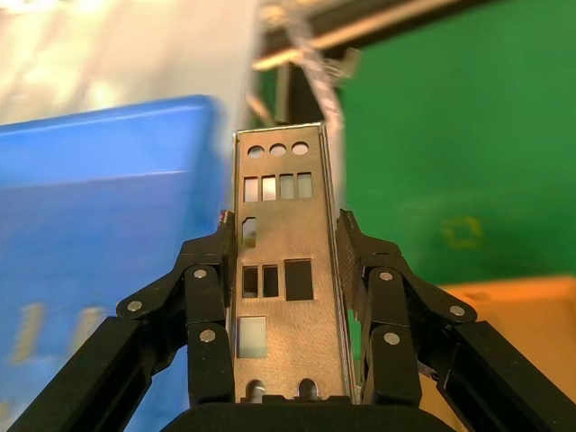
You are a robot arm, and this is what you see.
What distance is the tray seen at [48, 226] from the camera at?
13.3 inches
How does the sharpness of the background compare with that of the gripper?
The background is noticeably blurred, whereas the gripper is in focus.
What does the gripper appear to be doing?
Holding a perforated metal part
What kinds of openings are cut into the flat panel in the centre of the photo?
Round and rectangular holes
